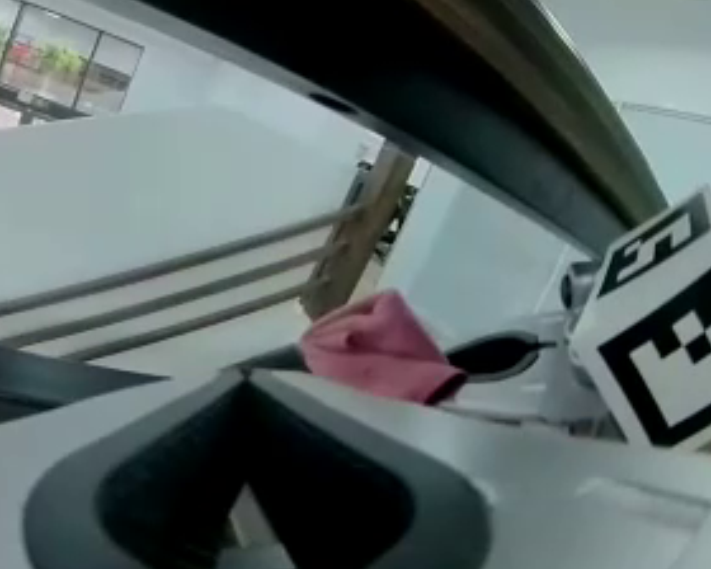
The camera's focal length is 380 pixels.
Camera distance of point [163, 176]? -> 1.3 meters
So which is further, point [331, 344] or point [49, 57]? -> point [49, 57]
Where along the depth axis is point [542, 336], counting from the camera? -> 0.2 meters
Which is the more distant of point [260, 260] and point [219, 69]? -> point [219, 69]
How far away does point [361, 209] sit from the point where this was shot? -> 1.8 meters
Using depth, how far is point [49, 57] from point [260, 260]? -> 6.5 meters
